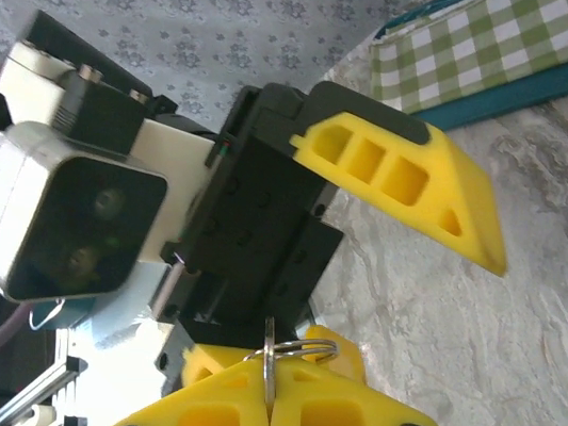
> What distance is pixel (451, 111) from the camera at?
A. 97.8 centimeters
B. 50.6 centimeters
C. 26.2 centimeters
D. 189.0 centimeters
B
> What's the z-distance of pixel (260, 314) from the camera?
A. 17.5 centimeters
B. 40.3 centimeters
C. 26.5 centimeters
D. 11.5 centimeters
A
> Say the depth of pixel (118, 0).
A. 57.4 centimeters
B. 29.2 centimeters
A
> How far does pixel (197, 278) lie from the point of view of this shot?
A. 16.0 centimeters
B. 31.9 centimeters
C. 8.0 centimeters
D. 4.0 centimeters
A
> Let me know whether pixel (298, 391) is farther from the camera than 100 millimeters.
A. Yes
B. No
B
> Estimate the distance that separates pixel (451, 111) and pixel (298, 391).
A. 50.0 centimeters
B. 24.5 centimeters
A
